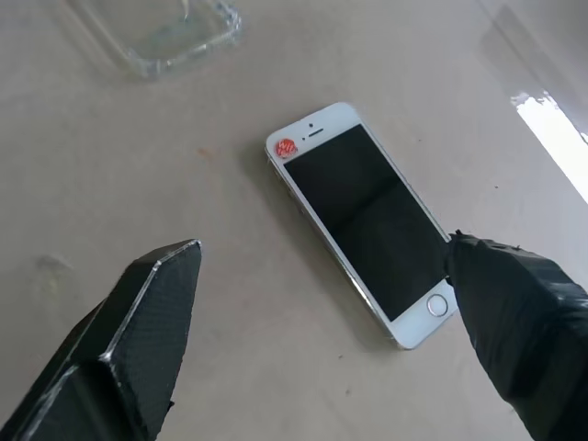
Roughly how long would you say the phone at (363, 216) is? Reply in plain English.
Around 122 mm long.

